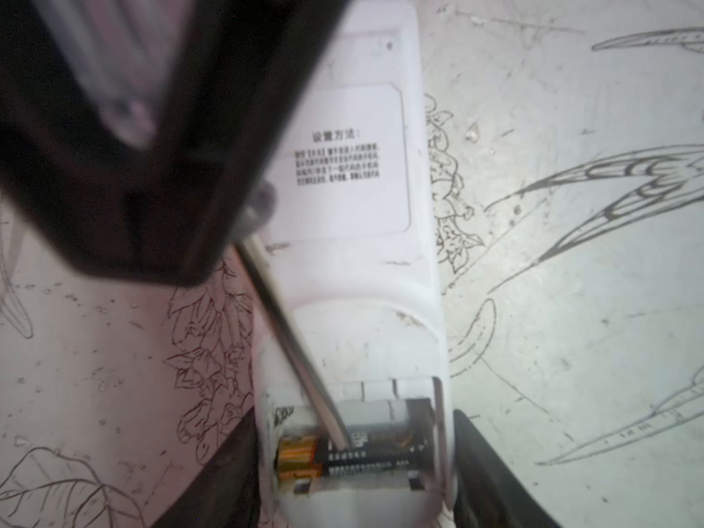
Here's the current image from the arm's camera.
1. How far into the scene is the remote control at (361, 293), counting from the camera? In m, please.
It's 0.076 m away.
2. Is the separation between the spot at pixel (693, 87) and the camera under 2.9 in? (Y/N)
N
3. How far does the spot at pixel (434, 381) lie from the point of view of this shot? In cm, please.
It's about 7.5 cm away.
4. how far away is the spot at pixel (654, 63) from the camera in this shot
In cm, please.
Around 9.6 cm.
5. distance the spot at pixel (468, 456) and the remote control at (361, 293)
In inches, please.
Just about 1.7 in.
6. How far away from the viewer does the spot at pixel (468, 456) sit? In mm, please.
I'd estimate 69 mm.
